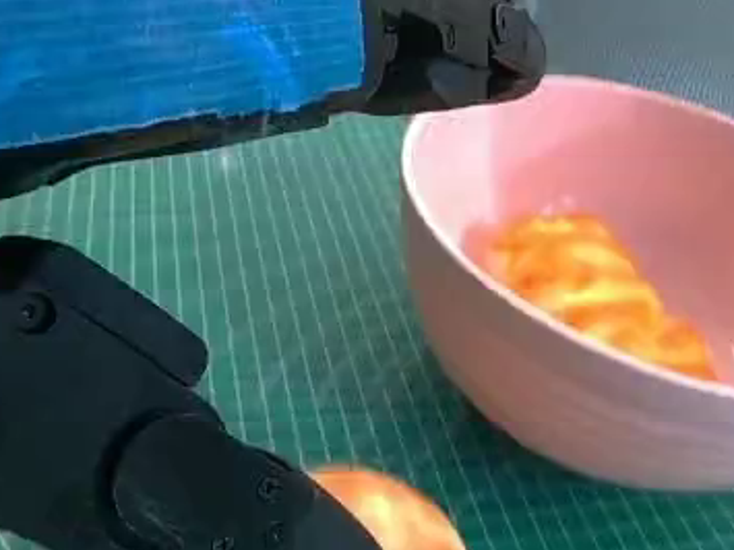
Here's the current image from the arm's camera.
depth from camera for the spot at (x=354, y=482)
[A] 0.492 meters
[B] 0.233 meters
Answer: [B] 0.233 meters
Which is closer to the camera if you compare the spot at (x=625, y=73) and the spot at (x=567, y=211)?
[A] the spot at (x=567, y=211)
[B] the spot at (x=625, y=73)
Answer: [A] the spot at (x=567, y=211)
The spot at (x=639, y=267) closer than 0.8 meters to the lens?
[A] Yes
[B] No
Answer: [A] Yes
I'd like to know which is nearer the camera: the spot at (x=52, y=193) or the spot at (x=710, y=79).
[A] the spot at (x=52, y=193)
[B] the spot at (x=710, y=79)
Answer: [A] the spot at (x=52, y=193)
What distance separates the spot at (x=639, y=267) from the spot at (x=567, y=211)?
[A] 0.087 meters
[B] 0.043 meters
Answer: [B] 0.043 meters
